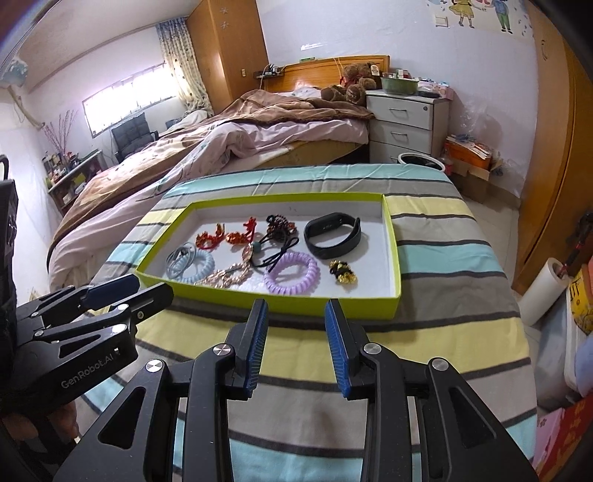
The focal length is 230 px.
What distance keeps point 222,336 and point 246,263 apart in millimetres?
85

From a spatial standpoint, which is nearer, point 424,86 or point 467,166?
point 424,86

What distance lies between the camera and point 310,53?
1523 millimetres

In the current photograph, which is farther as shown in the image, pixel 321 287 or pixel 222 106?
pixel 222 106

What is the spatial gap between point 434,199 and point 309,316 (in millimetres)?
252

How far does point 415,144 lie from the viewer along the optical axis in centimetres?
99.6

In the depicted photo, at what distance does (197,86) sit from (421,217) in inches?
118.89

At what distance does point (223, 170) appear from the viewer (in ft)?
2.660

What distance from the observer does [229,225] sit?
310mm

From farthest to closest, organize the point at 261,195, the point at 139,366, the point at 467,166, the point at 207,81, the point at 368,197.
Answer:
the point at 207,81 > the point at 467,166 > the point at 261,195 > the point at 368,197 > the point at 139,366

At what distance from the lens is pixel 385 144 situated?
3.711 ft

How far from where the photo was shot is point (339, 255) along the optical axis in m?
0.232

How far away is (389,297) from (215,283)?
173 mm

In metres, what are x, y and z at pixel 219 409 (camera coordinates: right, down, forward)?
(-0.021, 0.046, 0.051)

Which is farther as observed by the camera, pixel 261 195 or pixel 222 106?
pixel 222 106

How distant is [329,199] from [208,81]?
2.806m

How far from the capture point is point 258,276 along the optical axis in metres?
0.233

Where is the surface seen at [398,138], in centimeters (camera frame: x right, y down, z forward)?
(56.8, -60.1, 104.4)

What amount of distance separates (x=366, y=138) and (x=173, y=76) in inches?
101.19

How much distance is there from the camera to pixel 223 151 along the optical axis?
76.6cm

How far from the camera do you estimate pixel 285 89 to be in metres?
1.888

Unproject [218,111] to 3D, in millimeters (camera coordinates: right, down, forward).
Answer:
(-913, -1643, 2270)

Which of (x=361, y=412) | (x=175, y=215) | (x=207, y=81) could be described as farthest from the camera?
(x=207, y=81)
